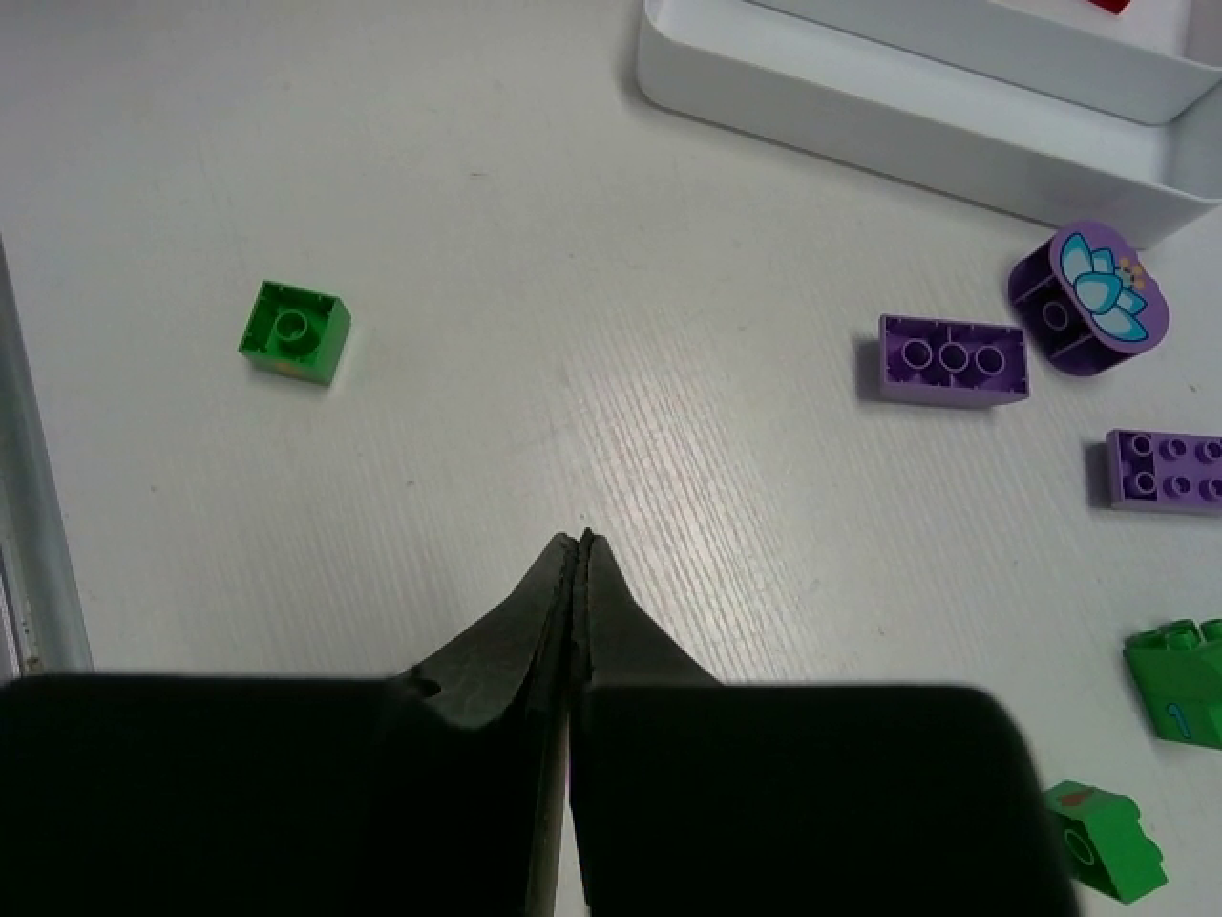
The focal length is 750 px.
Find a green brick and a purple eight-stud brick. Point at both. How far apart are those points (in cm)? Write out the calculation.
Green brick: at (1173, 660), depth ≈ 29.3 cm
Purple eight-stud brick: at (957, 363), depth ≈ 32.1 cm
Offset across the image ≈ 14.1 cm
Depth offset = 32.1 - 29.3 = 2.8 cm
Total distance = √(offset across the image² + depth offset²) = √(14.1² + 2.8²) = 14.4 cm
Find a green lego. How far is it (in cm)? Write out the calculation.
Location: (294, 335)
Edge pixels: (250, 318), (343, 346)
Size in pixels = √((343 - 250)² + (346 - 318)²) = 97 px
True size ≈ 3.7 cm
Distance = focal length · true size / size in pixels = 750 · 3.7 / 97 = 28.6 cm
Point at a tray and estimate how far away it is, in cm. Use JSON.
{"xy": [753, 67], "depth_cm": 31.5}
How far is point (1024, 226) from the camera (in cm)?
35.5
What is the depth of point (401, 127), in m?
0.34
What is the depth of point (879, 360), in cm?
33.5
